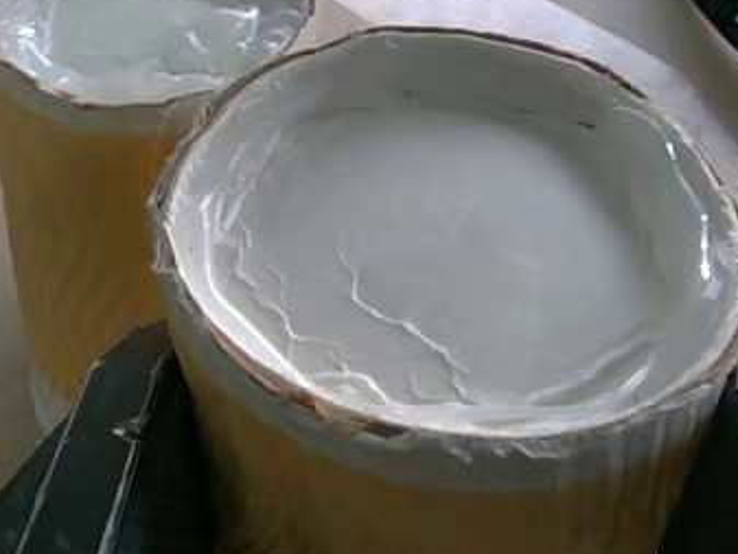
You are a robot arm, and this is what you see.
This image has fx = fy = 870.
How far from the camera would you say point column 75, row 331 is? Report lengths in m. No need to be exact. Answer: 0.14
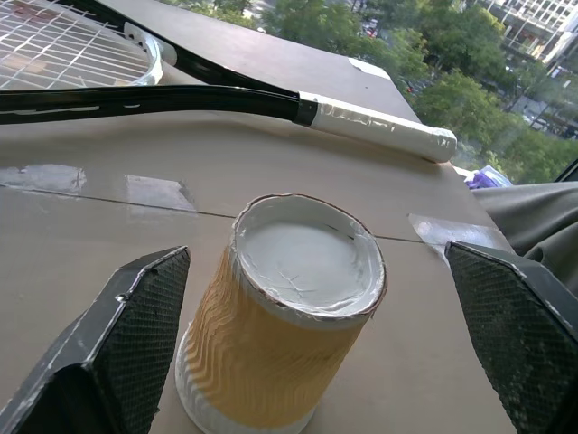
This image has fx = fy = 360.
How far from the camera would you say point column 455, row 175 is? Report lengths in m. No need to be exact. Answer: 0.38
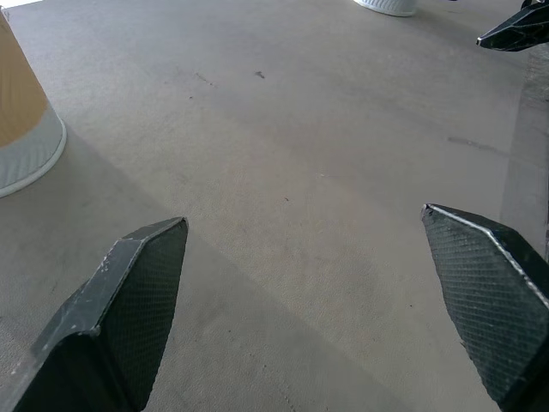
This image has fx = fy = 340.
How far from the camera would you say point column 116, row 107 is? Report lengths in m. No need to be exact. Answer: 0.17
